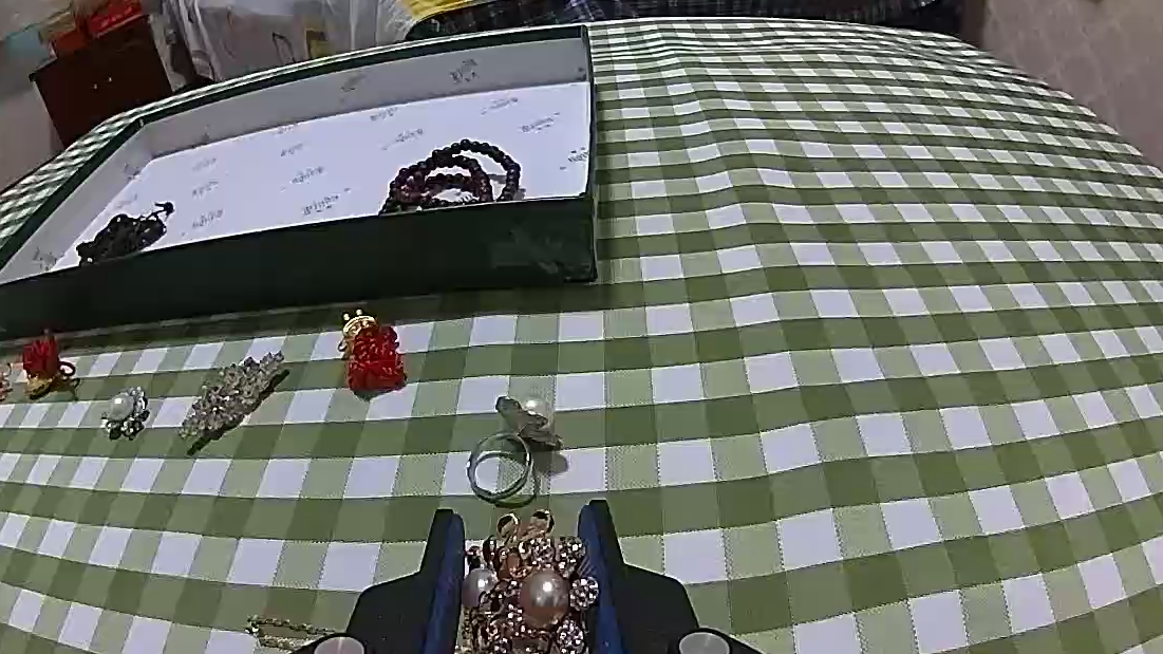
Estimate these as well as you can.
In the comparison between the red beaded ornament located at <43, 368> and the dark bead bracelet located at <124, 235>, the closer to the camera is the red beaded ornament.
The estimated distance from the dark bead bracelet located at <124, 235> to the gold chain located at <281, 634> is 10.1 inches.
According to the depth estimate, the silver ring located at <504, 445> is 7.1 inches from the camera.
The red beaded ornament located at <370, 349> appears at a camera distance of 8.0 inches.
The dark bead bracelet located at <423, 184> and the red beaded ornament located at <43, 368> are 7.6 inches apart.
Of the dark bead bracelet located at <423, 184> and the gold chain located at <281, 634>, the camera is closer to the gold chain.
